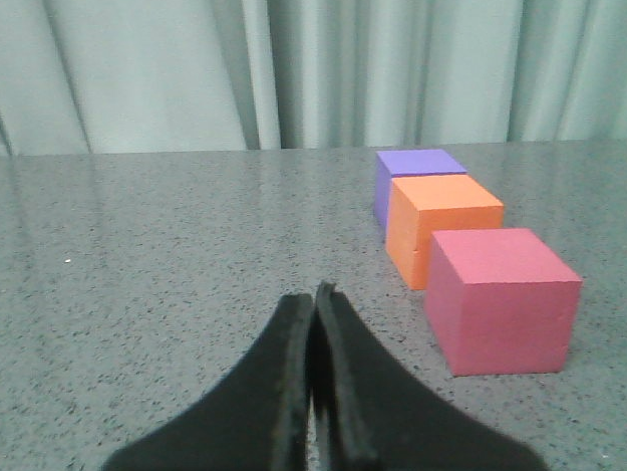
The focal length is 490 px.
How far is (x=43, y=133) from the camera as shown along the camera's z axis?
600 millimetres

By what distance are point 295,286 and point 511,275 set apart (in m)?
0.150

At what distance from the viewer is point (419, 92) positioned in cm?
66.6

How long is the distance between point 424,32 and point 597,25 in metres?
0.207

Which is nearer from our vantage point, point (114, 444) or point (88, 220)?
point (114, 444)

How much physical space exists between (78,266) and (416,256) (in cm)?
25.1

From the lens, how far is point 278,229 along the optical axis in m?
0.430

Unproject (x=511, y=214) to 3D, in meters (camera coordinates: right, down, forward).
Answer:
(0.182, -0.020, 0.456)

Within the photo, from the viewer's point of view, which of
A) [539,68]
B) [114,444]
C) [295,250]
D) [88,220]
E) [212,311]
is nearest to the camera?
[114,444]

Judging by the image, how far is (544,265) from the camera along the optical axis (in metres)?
0.259

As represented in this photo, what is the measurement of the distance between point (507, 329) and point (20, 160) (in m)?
0.586

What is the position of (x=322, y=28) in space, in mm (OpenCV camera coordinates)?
(11, -252, 592)

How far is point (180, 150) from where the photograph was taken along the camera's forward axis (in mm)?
631

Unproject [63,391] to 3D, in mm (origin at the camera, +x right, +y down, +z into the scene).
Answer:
(-130, 81, 262)

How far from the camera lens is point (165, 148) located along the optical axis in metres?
0.628

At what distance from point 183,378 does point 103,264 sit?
0.490 feet

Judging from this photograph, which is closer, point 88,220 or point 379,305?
point 379,305

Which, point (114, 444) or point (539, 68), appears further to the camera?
point (539, 68)

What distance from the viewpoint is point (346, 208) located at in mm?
468

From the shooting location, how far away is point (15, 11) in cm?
53.0

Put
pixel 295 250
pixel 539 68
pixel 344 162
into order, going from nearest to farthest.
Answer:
pixel 295 250, pixel 344 162, pixel 539 68

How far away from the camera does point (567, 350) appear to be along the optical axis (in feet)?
0.942
